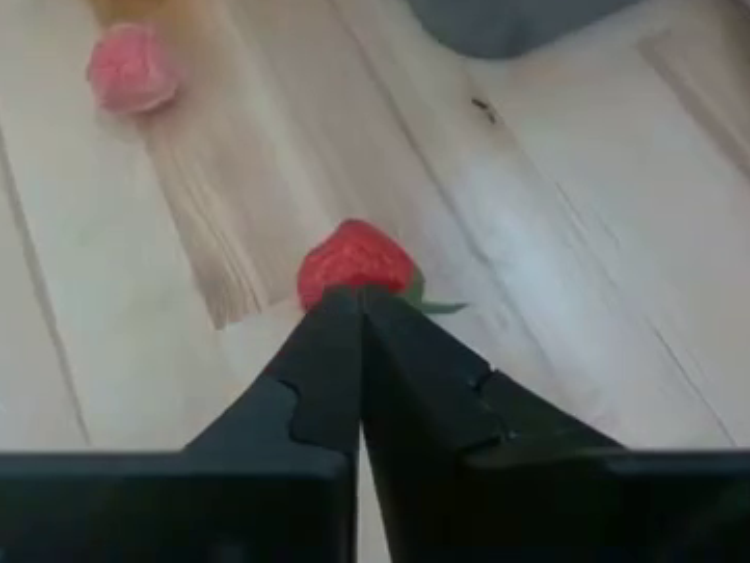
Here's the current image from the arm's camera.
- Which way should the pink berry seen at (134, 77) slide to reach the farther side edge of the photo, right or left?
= right
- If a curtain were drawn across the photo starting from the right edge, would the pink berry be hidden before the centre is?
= no
